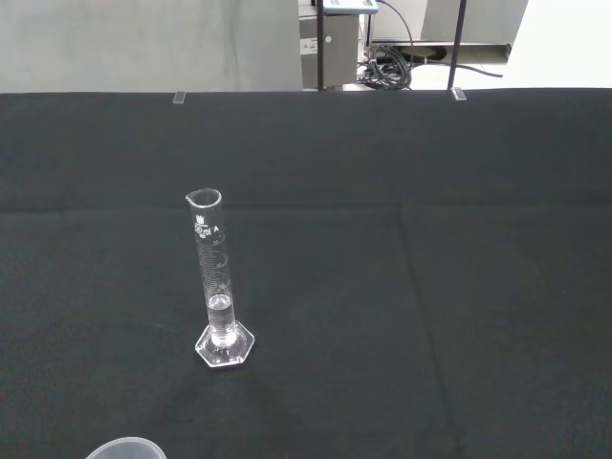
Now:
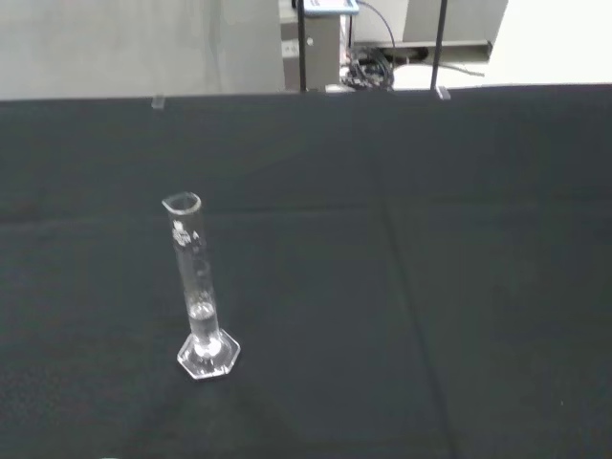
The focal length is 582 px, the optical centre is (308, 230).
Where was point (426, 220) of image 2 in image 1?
[439, 220]
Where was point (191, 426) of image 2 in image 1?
[207, 412]
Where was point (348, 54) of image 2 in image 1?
[366, 53]
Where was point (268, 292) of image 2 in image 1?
[283, 286]
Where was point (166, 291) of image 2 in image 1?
[185, 282]
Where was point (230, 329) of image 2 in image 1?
[246, 321]
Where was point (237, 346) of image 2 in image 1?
[252, 337]
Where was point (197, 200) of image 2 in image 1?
[218, 195]
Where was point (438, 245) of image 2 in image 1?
[450, 244]
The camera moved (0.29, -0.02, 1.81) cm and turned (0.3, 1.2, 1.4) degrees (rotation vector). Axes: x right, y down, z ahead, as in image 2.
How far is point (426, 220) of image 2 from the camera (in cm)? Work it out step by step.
Same point in image 1: (439, 220)
Lens distortion: small
Without the rotation = (439, 220) rotated by (-0.3, -1.2, -1.4) degrees = (426, 220)
Shift in x = 426 - 426 = 0 px, too small to triangulate
Depth by eye ≈ 76.5 cm
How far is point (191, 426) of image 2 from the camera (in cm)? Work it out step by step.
Same point in image 1: (207, 412)
Lens distortion: small
Without the rotation = (207, 412) rotated by (-0.3, -1.2, -1.4) degrees = (199, 419)
Shift in x = 199 - 191 = 8 px, too small to triangulate
Depth by eye ≈ 53.3 cm
